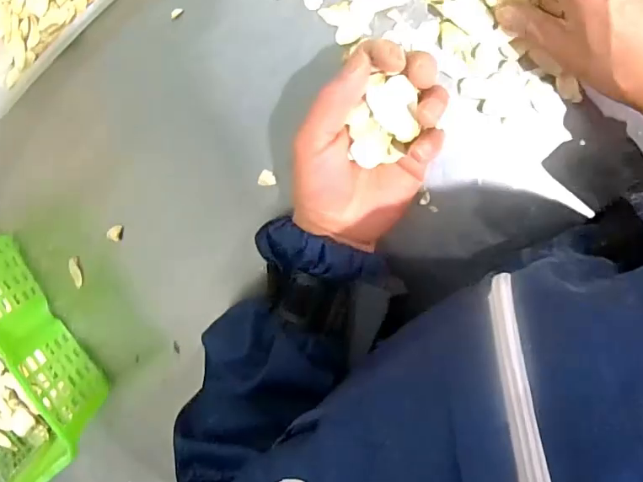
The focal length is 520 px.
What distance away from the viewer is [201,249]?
1.369 ft

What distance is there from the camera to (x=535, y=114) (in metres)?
0.335

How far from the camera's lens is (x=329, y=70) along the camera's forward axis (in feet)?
1.175

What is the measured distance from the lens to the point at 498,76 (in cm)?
33.3

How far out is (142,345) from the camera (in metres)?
0.454

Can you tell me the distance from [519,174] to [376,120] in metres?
0.118

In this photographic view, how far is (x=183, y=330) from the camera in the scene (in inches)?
17.23

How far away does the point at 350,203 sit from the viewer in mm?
338

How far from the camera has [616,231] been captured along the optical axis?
1.108 ft

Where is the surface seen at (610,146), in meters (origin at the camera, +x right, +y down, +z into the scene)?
(0.210, -0.072, 0.336)

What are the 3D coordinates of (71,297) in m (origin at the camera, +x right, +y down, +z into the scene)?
(-0.242, 0.051, 0.449)

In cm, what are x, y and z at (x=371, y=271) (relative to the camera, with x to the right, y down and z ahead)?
(3.4, 2.0, 34.9)

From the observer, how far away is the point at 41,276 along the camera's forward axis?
0.446 metres
